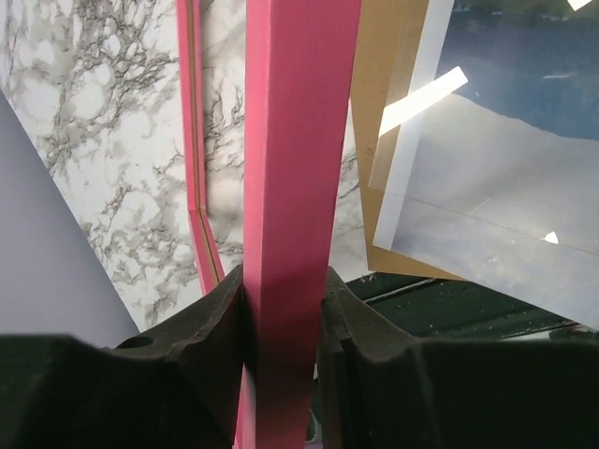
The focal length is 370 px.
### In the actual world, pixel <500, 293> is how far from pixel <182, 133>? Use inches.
My estimate is 14.0 inches.

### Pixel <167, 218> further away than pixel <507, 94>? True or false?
true

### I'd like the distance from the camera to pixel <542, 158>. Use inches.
Looks like 9.3 inches.

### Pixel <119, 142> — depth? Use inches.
Pixel <119, 142> sits about 18.8 inches away.

